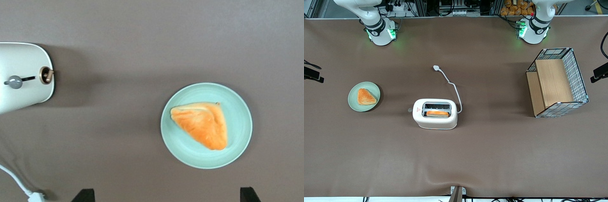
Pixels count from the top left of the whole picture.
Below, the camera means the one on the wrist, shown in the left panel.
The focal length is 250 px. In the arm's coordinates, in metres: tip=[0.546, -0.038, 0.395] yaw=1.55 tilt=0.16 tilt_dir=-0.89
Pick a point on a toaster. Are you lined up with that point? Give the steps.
Toaster: pixel (10, 79)
Spot straight below the gripper: (203, 84)
Error right in the picture: about -0.333 m
Error up in the picture: about 0.035 m
Picture right, in the arm's axes = (cos(yaw), sin(yaw)) = (cos(1.55), sin(1.55)) = (0.021, 1.000)
Picture up, in the arm's axes = (-sin(yaw), cos(yaw)) = (-1.000, 0.021)
Move = error right * picture right + error up * picture up = -0.333 * (0.021, 1.000) + 0.035 * (-1.000, 0.021) = (-0.042, -0.332) m
Target = tip + move = (0.546, -0.038) + (-0.042, -0.332) = (0.504, -0.370) m
Distance to move = sqrt((-0.042)^2 + (-0.332)^2) = 0.335 m
Lined up (within 0.02 m)? 0.335 >= 0.02, so no
